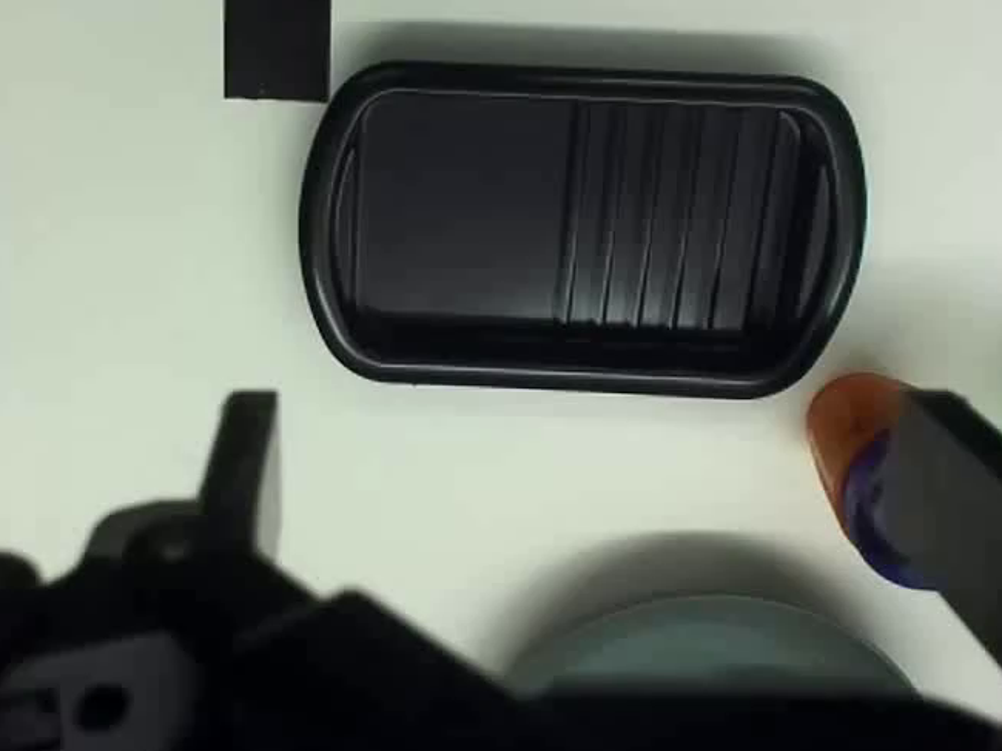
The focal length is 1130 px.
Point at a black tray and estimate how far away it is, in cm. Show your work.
Pixel: (463, 213)
Opposite edges: (300, 220), (862, 241)
Size in pixels = √((862 - 300)² + (241 - 220)²) = 562 px
True size ≈ 25.6 cm
Distance from the camera = focal length × true size / size in pixels = 1130 × 25.6 / 562 = 51.5 cm
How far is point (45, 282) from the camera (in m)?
0.571
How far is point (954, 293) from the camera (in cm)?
54.7
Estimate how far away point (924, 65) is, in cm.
51.6
